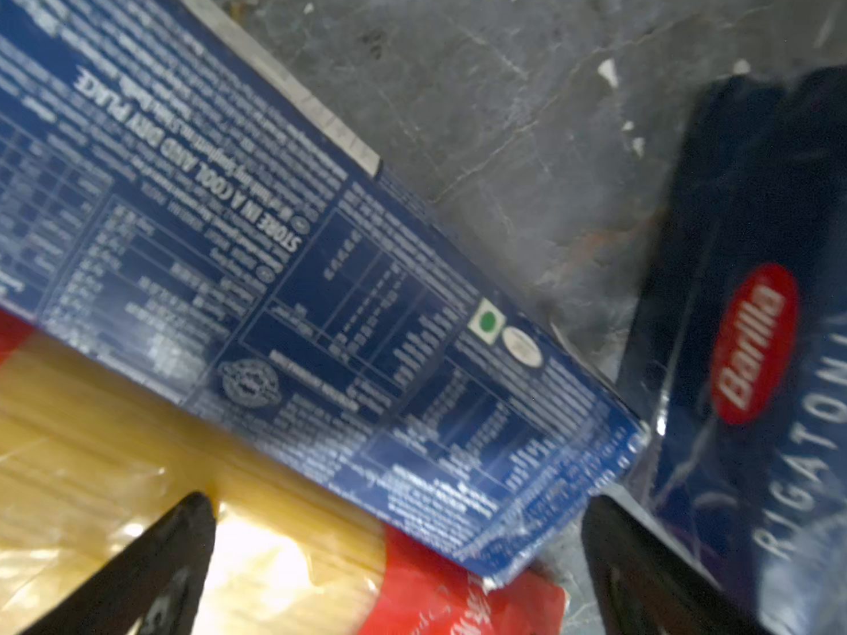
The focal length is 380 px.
**Question:** How much up or down, in tool terms, separates the jaws' aim from the Barilla box at column 113, row 172? In cm, please. Leave out the unit. Use signs: + is up.
**Answer:** 7.4

**Question:** How much further along its pointing direction must the tool tip go to reach the level of the Barilla box at column 113, row 172? In cm, please. Leave out the unit.
**Answer:** 1.2

**Question:** What's the sideways correction so the jaws line up with the Barilla box at column 113, row 172? In cm, please. Leave out the unit. Positive means right.
**Answer:** -5.2

